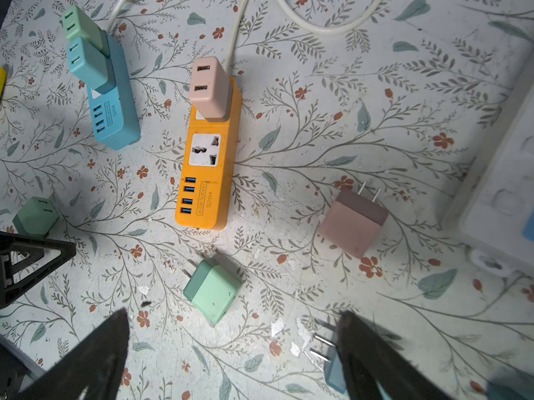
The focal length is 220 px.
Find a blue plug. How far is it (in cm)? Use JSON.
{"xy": [330, 366], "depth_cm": 18.2}
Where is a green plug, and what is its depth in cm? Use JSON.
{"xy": [213, 294], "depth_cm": 21.8}
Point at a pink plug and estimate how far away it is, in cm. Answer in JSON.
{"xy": [209, 90], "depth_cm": 20.0}
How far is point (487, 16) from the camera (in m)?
0.210
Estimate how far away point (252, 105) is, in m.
0.267
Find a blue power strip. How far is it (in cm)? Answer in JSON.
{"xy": [112, 103], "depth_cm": 29.3}
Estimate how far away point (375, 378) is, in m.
0.073
